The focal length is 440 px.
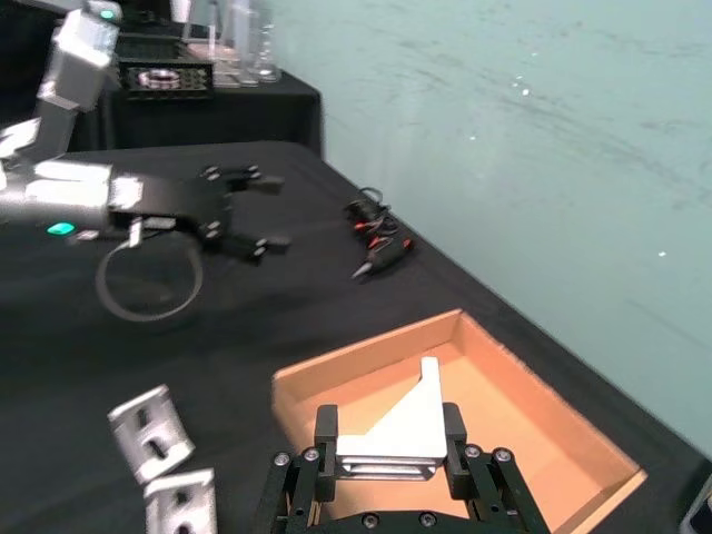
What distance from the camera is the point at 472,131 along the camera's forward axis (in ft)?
2.834

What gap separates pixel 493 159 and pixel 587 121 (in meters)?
0.189

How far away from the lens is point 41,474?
0.948 feet

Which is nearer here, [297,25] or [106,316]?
[106,316]

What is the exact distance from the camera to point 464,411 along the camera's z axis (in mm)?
387

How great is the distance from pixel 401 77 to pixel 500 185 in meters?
0.372

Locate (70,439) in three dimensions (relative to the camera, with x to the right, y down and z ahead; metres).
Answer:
(-0.204, 0.123, 0.311)

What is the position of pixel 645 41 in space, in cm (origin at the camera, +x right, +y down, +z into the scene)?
(39.4, -30.8, 58.9)

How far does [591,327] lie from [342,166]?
0.814 m

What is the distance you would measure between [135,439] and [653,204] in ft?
2.274

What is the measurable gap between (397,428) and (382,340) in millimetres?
246

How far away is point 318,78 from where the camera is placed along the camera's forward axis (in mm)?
1306

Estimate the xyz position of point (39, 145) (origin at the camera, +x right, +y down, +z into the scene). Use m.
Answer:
(-0.220, -0.086, 0.302)

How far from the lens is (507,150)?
806mm

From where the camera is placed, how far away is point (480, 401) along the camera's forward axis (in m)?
0.400

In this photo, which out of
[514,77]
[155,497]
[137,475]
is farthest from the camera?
[514,77]

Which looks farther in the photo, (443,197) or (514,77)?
(443,197)

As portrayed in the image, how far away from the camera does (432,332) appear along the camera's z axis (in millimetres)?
431

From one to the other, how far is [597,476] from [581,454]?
0.019 m

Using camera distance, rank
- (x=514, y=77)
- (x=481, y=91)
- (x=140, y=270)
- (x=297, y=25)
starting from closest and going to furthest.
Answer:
1. (x=140, y=270)
2. (x=514, y=77)
3. (x=481, y=91)
4. (x=297, y=25)

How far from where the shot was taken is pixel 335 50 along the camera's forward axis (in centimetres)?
120.5

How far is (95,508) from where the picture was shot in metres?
0.277

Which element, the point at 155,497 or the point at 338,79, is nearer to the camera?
the point at 155,497
